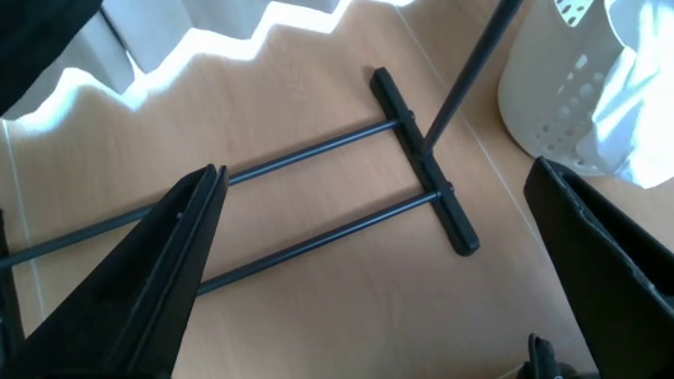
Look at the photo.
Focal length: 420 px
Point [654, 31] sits 0.513 m from the camera.
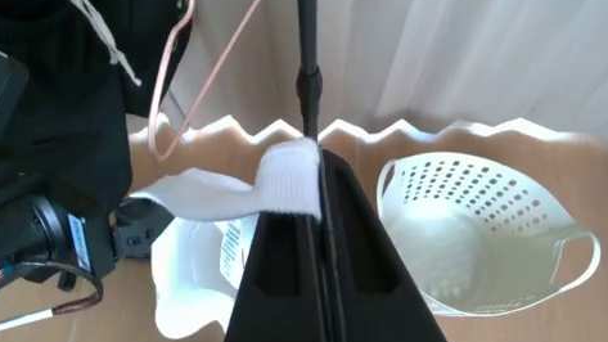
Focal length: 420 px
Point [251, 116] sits 1.364 m from the camera.
